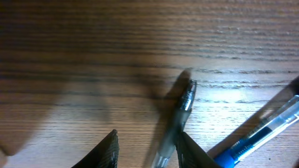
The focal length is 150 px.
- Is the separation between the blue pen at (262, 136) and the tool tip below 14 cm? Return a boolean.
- true
